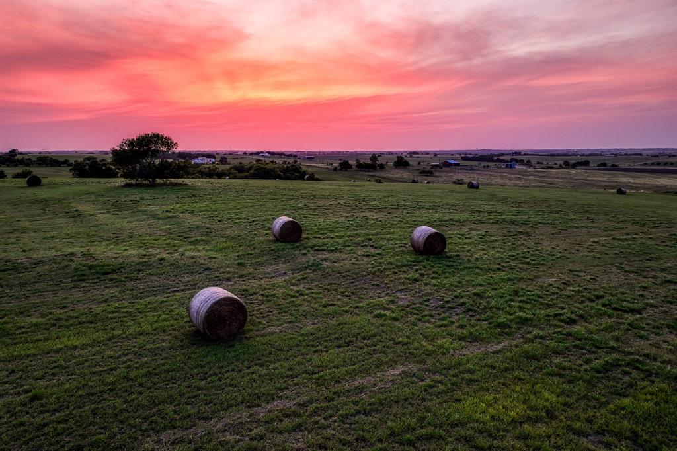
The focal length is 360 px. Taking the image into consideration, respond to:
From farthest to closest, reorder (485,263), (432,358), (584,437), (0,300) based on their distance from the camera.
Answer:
(485,263)
(0,300)
(432,358)
(584,437)

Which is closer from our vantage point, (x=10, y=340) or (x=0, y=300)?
(x=10, y=340)

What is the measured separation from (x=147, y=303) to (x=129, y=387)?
5.75 m

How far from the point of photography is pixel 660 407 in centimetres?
873

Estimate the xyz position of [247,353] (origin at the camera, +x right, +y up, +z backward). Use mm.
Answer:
(-2862, -4028, -11281)

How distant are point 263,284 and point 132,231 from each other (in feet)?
48.2

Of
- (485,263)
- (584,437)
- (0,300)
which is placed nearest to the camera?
(584,437)

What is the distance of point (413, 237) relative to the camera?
21531 millimetres

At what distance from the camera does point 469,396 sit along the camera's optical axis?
9164 mm

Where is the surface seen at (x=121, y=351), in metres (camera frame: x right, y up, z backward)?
(-6.88, -3.99, -11.34)

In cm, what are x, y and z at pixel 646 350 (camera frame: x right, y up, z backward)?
(964, -393, -1123)

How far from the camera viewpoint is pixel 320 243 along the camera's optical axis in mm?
23078

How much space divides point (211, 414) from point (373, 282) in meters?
9.87

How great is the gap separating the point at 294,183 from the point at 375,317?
43.2m

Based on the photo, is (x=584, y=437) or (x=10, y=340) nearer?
(x=584, y=437)

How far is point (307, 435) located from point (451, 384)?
4148 millimetres

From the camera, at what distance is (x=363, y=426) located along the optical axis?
8.20 meters

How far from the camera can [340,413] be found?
28.1 feet

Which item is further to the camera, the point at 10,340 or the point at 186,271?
the point at 186,271

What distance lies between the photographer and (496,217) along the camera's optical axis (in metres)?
31.1

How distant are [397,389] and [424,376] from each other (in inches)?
40.0

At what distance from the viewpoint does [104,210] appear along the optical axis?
32.7m

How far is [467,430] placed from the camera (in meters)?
8.02
